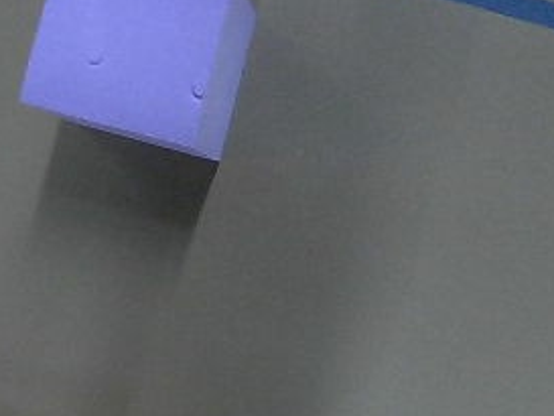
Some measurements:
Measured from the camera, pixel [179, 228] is 38 centimeters away.
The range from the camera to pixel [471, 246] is 37 centimeters.
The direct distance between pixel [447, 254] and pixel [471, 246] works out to 1 centimeter.
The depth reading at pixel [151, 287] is 38 centimeters.
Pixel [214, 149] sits 36 centimeters from the camera.
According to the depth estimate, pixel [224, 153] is 38 centimeters from the camera.
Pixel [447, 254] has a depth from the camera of 37 centimeters.
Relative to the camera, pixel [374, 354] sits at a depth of 37 centimeters.
